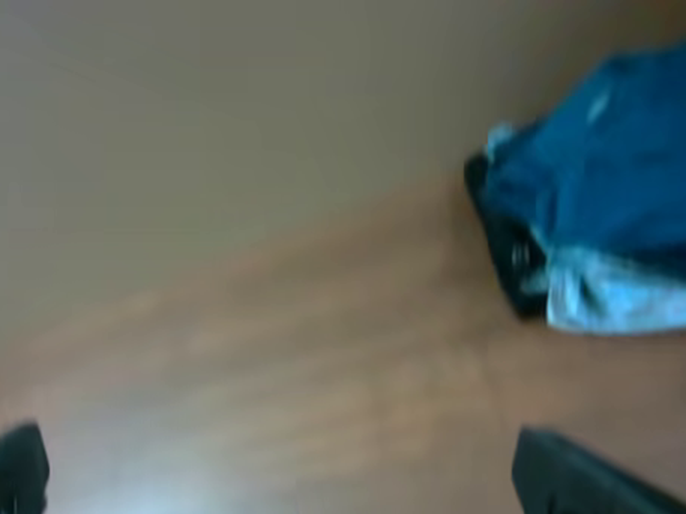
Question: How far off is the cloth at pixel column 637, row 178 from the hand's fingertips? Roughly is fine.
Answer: Distance from the claw tips to the cloth at pixel column 637, row 178 is estimated at 393 mm.

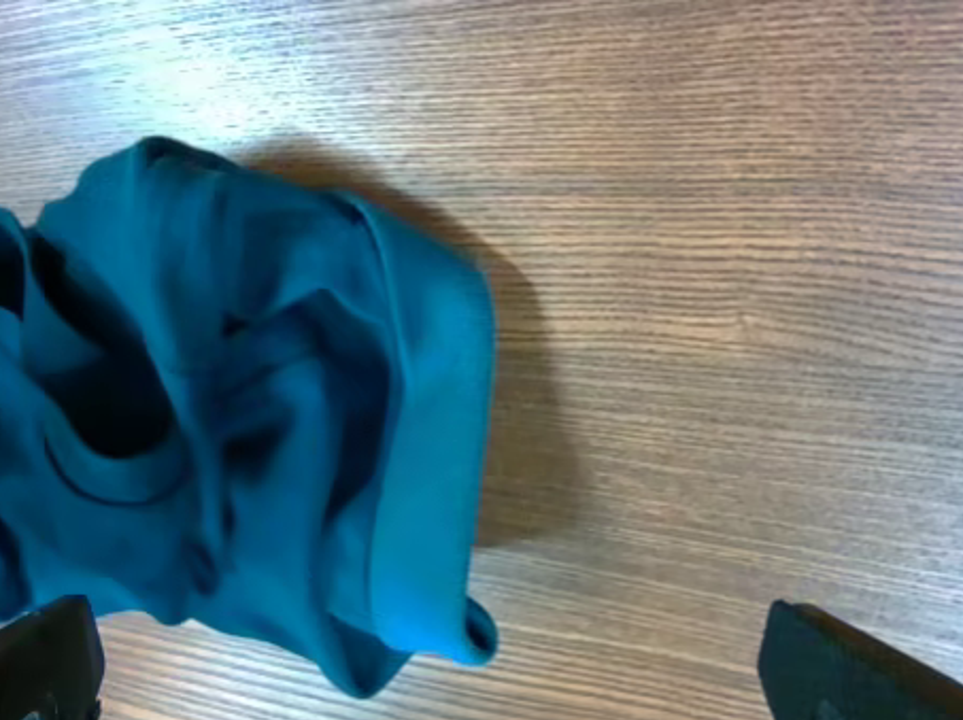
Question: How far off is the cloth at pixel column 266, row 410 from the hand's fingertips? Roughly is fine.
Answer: Distance from the claw tips to the cloth at pixel column 266, row 410 is estimated at 149 mm.

